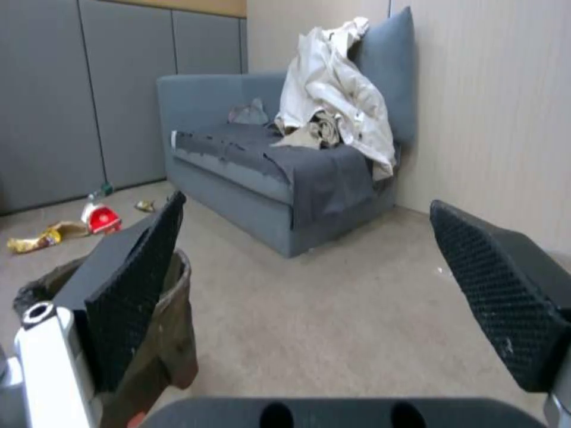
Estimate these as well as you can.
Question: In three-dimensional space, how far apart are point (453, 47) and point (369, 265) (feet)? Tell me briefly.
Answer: The distance is about 2.6ft.

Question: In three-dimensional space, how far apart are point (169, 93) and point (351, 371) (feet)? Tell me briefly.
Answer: The distance is about 5.5ft.

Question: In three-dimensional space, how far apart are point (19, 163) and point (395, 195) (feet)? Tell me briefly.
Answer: The distance is about 6.6ft.

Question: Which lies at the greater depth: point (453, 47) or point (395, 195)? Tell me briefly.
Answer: Point (395, 195) is the more distant one.

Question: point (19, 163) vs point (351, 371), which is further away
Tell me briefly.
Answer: Point (19, 163), I'd say.

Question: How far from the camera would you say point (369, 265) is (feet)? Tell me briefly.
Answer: That's 3.4ft.

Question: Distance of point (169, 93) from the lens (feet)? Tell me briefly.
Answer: I'd say 5.9ft.

